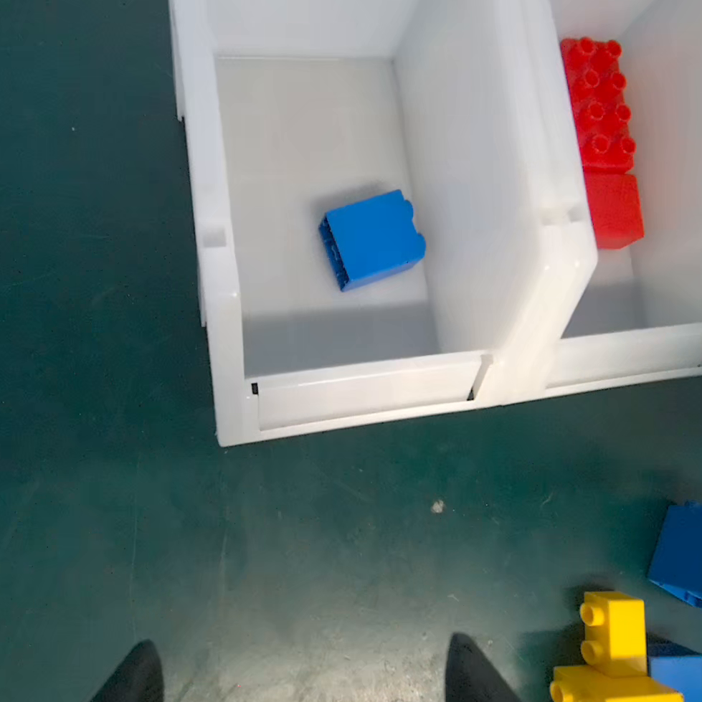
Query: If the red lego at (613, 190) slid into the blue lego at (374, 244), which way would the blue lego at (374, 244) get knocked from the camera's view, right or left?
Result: left
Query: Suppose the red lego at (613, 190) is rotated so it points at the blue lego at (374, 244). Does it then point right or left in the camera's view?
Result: left
